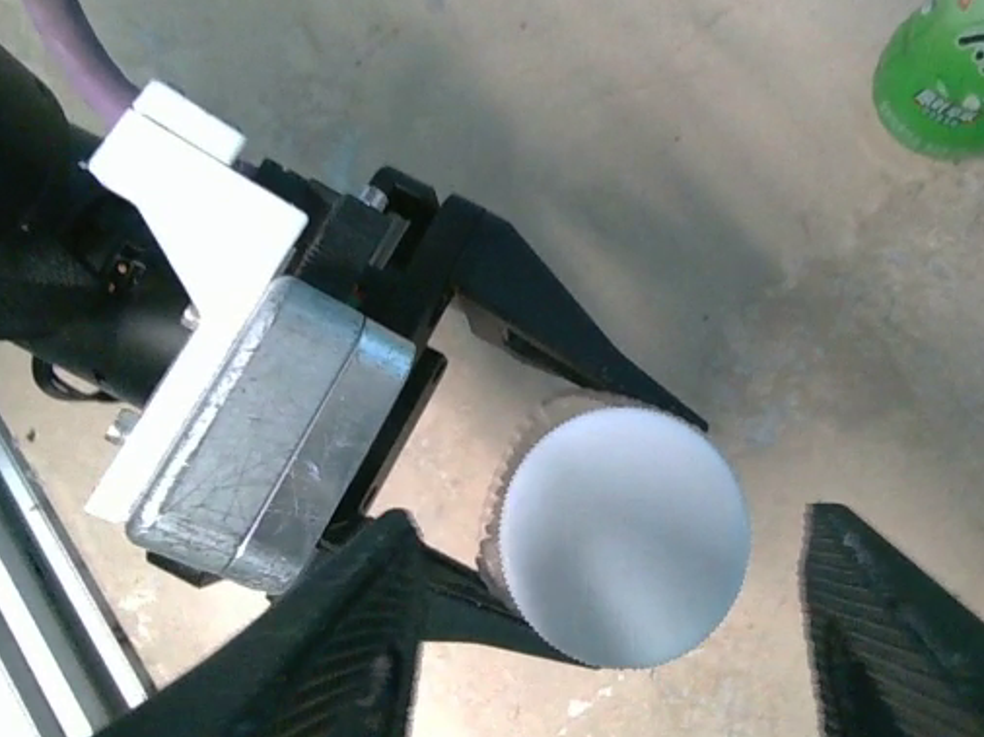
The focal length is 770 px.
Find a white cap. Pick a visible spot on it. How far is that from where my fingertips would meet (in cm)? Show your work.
Where the fingertips would meet: pixel (614, 547), depth ~ 9.6 cm
White cap: pixel (623, 514), depth ~ 11.3 cm
Ahead = object depth - fingertip depth = 11.3 - 9.6 = 1.7 cm
Right of the fingertips ~ 0.2 cm
Down from the fingertips ~ 0.1 cm
Distance = sqrt(ahead**2 + right**2 + down**2) = sqrt(1.7**2 + 0.2**2 + 0.1**2) = 1.7 cm
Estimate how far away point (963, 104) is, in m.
0.306
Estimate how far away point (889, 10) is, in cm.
37.4
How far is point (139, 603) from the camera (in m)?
0.306
